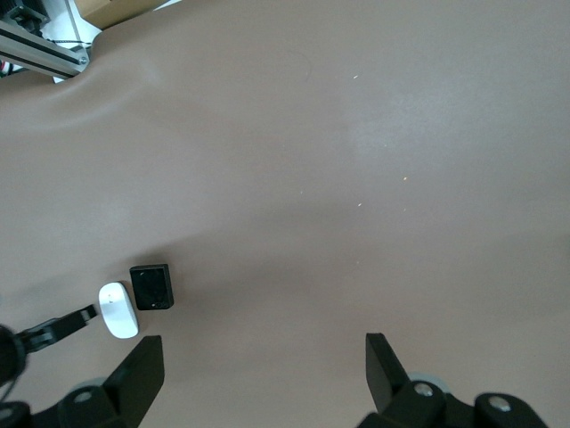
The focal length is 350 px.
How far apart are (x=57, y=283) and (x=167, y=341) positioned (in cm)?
25.7

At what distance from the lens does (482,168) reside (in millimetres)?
528

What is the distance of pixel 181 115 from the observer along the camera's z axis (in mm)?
597

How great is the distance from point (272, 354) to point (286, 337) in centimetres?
4.3

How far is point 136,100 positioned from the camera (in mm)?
606

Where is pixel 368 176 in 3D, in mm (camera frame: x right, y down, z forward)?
(131, -62, 559)

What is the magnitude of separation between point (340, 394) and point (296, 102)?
51.7cm

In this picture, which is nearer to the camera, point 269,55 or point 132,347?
point 269,55

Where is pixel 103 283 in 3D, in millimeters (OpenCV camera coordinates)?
(-360, 134, 671)

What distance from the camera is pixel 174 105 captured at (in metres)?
0.596

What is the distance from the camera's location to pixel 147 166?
2.035 ft

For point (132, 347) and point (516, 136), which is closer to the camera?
point (516, 136)

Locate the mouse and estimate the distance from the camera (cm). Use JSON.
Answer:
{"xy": [118, 308], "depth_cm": 64.6}

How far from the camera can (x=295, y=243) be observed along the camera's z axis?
23.44 inches

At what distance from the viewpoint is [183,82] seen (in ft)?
1.927

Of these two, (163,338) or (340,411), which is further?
(163,338)

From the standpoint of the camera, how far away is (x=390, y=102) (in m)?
0.538

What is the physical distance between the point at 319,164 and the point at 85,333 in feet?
1.902
